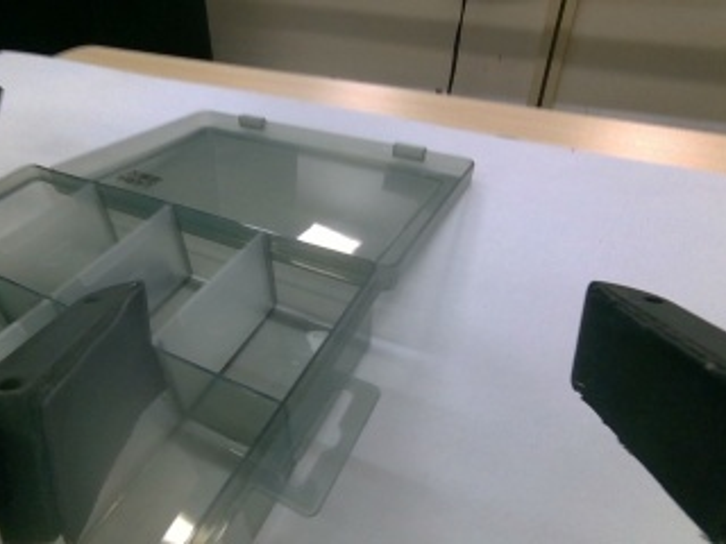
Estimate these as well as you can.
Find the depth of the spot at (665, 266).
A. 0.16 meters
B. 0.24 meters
B. 0.24 meters

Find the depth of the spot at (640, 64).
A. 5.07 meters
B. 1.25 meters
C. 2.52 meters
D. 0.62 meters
B. 1.25 meters

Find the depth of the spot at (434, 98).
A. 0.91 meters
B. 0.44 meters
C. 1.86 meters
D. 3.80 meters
B. 0.44 meters

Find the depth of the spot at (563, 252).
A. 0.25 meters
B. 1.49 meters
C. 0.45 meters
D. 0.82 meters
A. 0.25 meters

